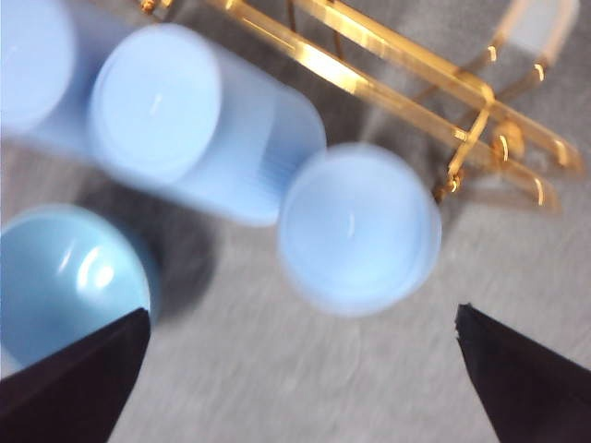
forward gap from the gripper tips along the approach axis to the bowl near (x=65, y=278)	169 millimeters
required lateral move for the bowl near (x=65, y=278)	left
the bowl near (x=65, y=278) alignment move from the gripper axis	left: 176 millimeters, down: 80 millimeters
